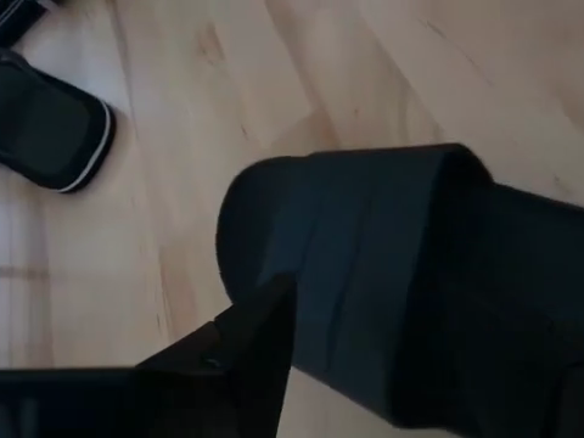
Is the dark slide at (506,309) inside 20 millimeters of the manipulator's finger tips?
no
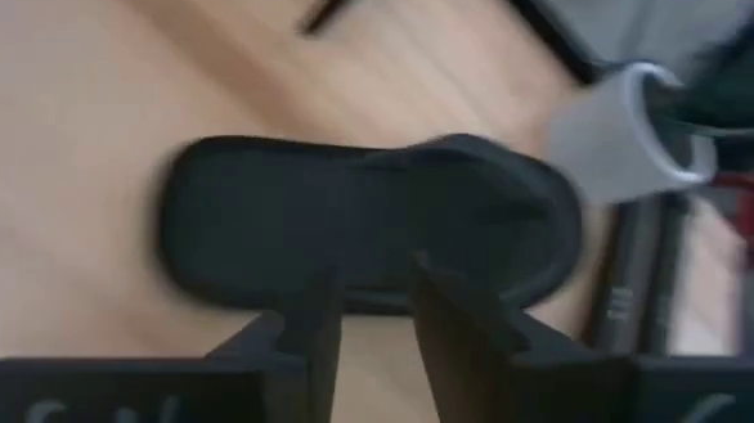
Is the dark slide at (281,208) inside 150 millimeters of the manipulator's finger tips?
yes
